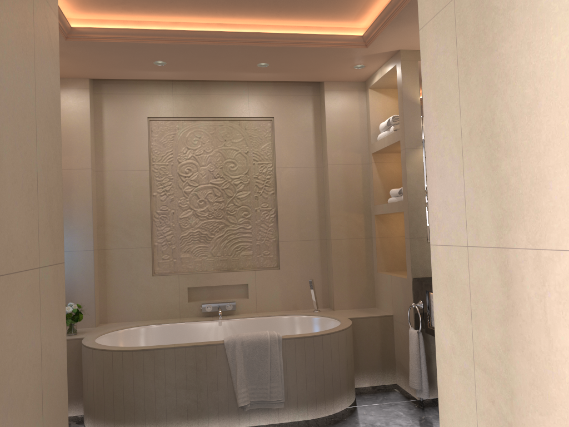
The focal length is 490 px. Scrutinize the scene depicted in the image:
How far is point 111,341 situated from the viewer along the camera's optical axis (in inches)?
143

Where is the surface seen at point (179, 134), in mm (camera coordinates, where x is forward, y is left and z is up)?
(4182, 889, 672)

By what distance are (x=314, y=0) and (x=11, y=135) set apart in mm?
2536

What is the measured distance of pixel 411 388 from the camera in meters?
3.56

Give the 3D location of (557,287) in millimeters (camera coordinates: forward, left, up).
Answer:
(932, -515, -140)

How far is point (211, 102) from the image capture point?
4217 mm

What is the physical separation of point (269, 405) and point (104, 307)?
1.69 meters

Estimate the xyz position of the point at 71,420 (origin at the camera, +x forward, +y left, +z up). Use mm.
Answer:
(3338, 1444, -1402)

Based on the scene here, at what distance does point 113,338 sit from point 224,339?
106 cm

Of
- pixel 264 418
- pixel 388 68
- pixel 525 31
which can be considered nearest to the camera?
pixel 525 31

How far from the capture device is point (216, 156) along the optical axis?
423cm

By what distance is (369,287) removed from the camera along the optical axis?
4.23 meters

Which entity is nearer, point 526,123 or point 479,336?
point 526,123

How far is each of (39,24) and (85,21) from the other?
91.8 inches

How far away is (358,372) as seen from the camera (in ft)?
12.4

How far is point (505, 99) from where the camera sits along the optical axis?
1.07 m

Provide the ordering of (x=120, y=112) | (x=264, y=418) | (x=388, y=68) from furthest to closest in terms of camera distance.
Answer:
1. (x=120, y=112)
2. (x=388, y=68)
3. (x=264, y=418)

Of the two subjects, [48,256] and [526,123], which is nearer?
[526,123]

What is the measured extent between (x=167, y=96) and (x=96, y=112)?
1.92 feet

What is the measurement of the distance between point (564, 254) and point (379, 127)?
3428 mm

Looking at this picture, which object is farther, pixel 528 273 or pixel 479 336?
pixel 479 336

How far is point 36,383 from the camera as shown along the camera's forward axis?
1021 mm

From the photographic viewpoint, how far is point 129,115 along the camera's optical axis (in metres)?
4.09
